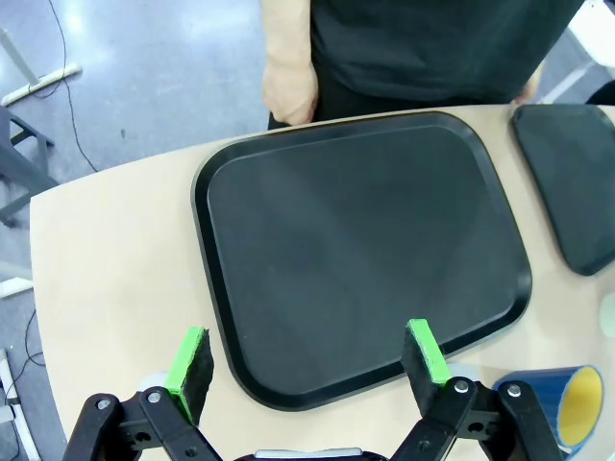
Operator: Along the viewing direction, how far away is the spot at pixel (216,346)? Answer in a sentence.
Robot: It's 0.302 metres away.
Operator: the spot at pixel (513,376) vs the spot at pixel (136,49), which is further away
Tell me briefly.
Robot: The spot at pixel (136,49), I'd say.
Operator: Are the camera and the spot at pixel (537,133) more than 0.2 metres apart?
Robot: yes
Operator: Which is the more distant of the spot at pixel (563,175) and the spot at pixel (293,323)? Answer in a sentence.
Robot: The spot at pixel (563,175) is the more distant one.
Operator: depth of the spot at pixel (186,98)
Answer in a sentence.
Robot: Its depth is about 1.344 metres.
Operator: How far would I have to move to get from the spot at pixel (293,323) to the spot at pixel (186,98) in a straight line? Answer in a sentence.
Robot: I'd say 1.325 metres.
Operator: How far apart are the spot at pixel (513,376) and the spot at pixel (563,175) in real space, point to point? Tell me briefly.
Robot: Estimated: 0.310 metres.
